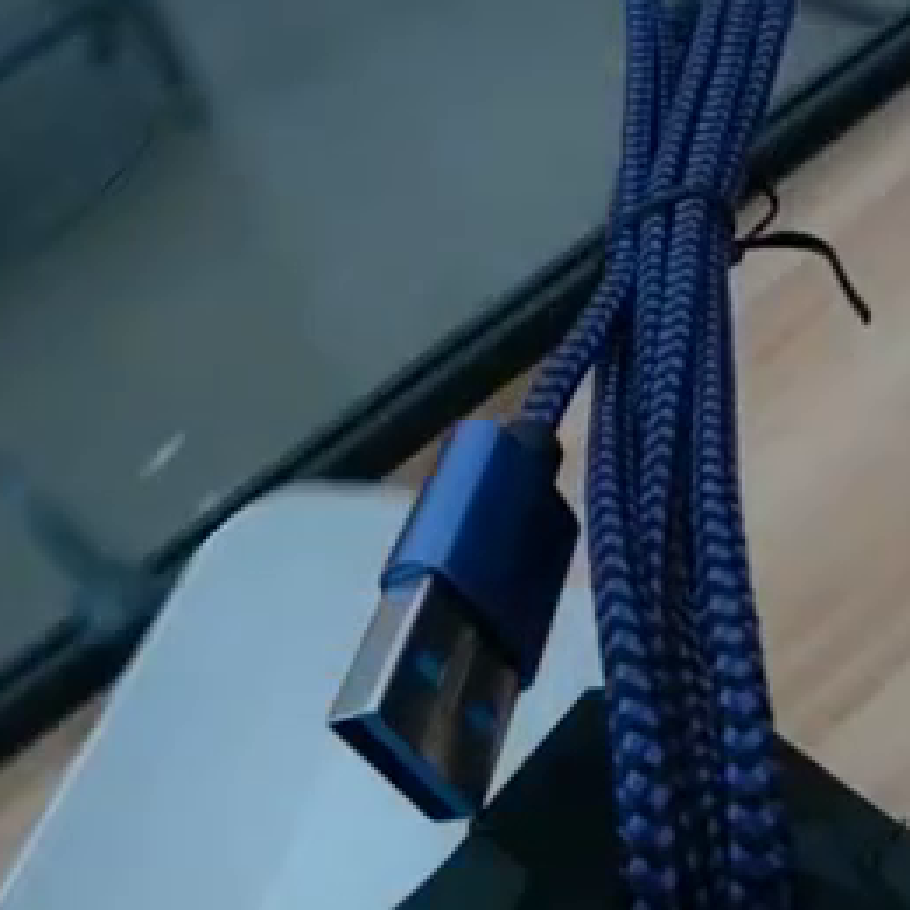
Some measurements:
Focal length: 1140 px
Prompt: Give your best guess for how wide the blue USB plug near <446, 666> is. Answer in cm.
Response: 1.5 centimetres

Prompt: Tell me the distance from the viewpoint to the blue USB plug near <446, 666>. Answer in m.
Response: 0.095 metres

